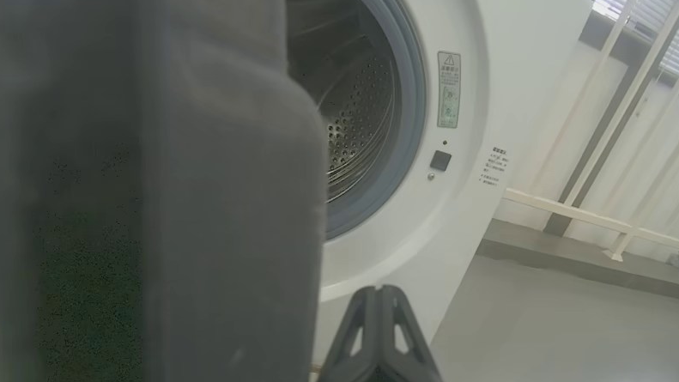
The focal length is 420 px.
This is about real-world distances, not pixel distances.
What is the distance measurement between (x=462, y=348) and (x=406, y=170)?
61.0 cm

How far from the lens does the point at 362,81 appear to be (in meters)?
0.47

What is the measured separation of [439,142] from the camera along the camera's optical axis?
19.37 inches

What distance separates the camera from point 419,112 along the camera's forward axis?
47.1 cm

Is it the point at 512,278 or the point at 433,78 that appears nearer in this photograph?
the point at 433,78

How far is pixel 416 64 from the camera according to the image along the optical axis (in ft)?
1.47

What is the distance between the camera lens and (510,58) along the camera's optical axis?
443mm

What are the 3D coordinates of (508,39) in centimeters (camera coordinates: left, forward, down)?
(-17.4, 43.4, -15.7)

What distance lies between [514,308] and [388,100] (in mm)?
938

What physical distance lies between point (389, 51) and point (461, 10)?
0.08m

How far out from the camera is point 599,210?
58.80 inches

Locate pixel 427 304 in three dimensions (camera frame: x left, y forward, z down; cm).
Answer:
(-12.2, 57.3, 15.8)

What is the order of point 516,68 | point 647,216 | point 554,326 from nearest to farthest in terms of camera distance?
point 516,68 < point 554,326 < point 647,216

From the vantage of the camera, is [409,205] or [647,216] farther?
[647,216]

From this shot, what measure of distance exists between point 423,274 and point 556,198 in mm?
1239

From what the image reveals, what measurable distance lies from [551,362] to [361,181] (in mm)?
794

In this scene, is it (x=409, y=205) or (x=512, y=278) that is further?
(x=512, y=278)

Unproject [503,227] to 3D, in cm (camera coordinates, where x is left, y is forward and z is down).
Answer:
(-63.0, 158.2, 14.2)

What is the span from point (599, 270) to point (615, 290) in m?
0.11

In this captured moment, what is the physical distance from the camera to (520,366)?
0.92 m

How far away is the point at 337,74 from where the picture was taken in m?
0.47

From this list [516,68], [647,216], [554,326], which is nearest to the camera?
[516,68]

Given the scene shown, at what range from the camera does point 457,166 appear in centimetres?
50.6
